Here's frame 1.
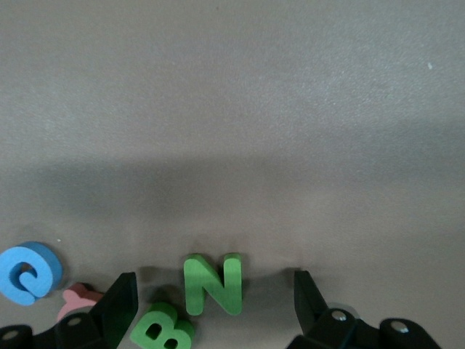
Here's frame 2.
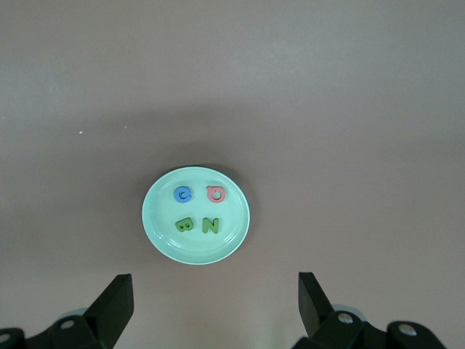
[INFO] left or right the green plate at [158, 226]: Left.
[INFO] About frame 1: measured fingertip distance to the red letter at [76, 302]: 7.6 centimetres.
